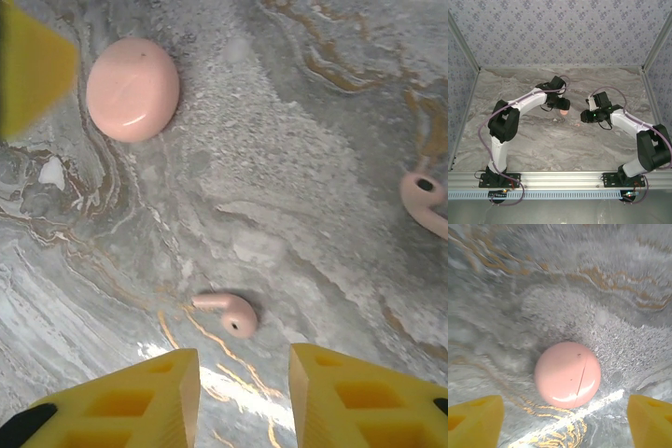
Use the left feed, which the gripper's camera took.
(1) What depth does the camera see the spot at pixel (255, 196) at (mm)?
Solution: 164 mm
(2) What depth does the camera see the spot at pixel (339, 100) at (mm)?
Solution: 149 mm
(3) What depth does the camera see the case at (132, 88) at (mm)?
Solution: 168 mm
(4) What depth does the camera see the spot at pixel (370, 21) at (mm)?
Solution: 145 mm
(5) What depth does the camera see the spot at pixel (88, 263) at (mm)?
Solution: 203 mm
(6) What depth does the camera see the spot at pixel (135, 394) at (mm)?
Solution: 72 mm
